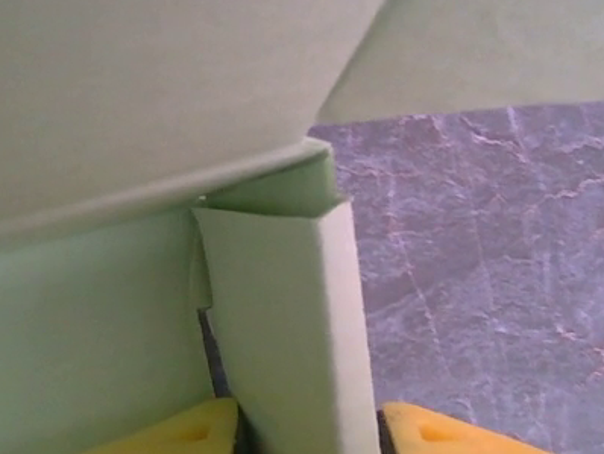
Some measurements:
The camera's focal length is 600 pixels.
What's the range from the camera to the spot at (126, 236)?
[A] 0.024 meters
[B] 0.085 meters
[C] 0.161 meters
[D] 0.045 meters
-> B
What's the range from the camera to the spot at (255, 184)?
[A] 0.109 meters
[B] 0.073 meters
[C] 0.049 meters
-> B
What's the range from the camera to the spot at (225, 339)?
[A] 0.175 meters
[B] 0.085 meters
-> B
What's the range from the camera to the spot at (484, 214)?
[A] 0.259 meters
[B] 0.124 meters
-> B
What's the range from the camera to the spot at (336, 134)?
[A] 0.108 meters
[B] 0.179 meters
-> A
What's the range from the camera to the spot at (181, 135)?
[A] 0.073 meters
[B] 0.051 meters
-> A
